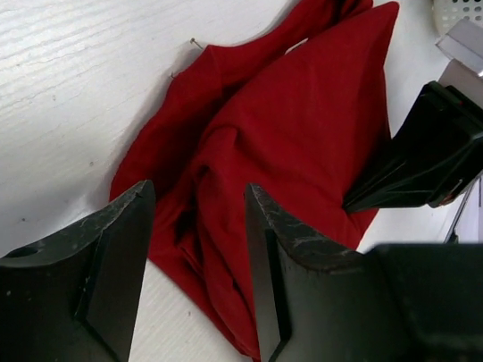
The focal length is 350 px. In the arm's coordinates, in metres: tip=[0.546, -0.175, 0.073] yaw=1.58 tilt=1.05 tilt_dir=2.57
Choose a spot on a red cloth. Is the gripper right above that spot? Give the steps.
Red cloth: at (293, 122)
Where the gripper would land: (141, 178)
Offset right in the image ~ 0.109 m
Offset up in the image ~ 0.030 m
Image right, in the arm's axes = (cos(yaw), sin(yaw)) = (cos(1.58), sin(1.58)) = (-0.009, 1.000)
Image up, in the arm's axes = (-sin(yaw), cos(yaw)) = (-1.000, -0.009)
Move = offset right * image right + offset up * image up = 0.109 * (-0.009, 1.000) + 0.030 * (-1.000, -0.009) = (-0.031, 0.109) m
Goal = tip + move = (0.546, -0.175) + (-0.031, 0.109) = (0.515, -0.066) m
Distance to move = sqrt((-0.031)**2 + 0.109**2) = 0.113 m
Lined up (within 0.02 m)? 0.113 >= 0.02, so no
